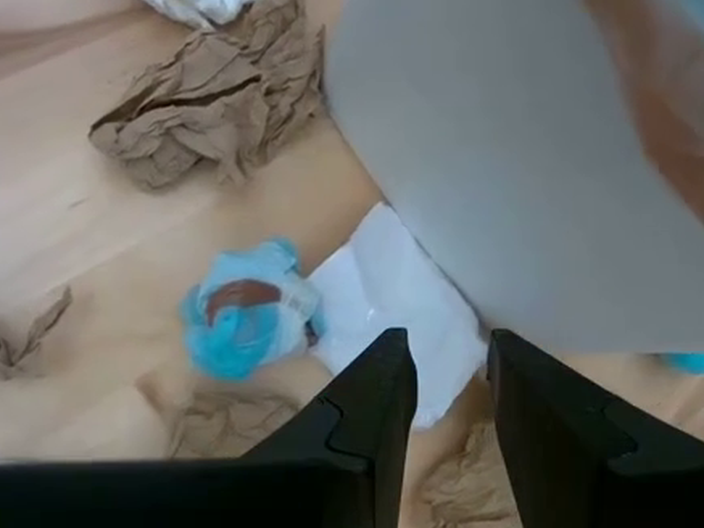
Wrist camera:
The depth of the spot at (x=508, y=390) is 9 centimetres.
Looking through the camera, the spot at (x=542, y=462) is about 7 centimetres away.
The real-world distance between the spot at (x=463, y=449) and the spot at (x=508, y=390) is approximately 16 centimetres.
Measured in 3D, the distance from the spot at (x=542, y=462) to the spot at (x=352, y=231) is 17 centimetres.
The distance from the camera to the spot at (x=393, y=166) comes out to 22 centimetres.
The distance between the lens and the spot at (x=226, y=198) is 22 centimetres.
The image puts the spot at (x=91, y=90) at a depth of 22 centimetres.
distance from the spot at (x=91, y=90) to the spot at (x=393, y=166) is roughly 12 centimetres
